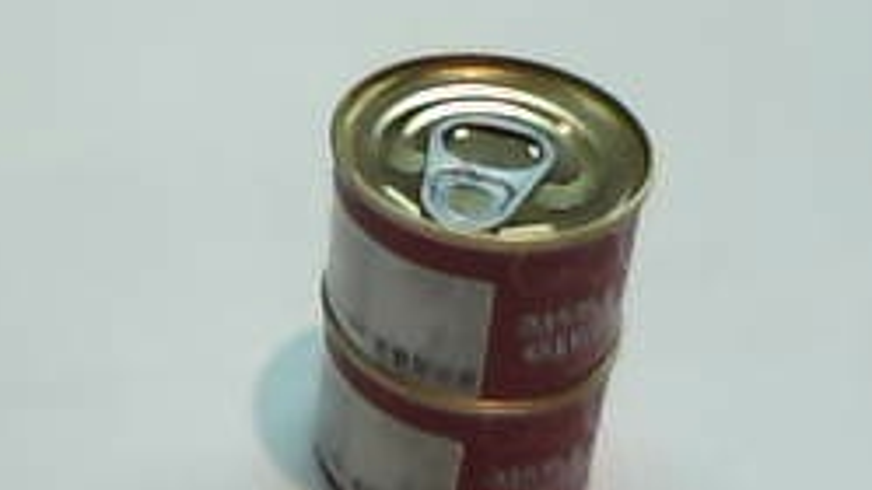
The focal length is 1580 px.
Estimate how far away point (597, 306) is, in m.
0.258
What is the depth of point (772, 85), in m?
0.424
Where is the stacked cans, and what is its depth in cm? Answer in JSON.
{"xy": [485, 306], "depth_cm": 25.2}
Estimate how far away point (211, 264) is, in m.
0.354
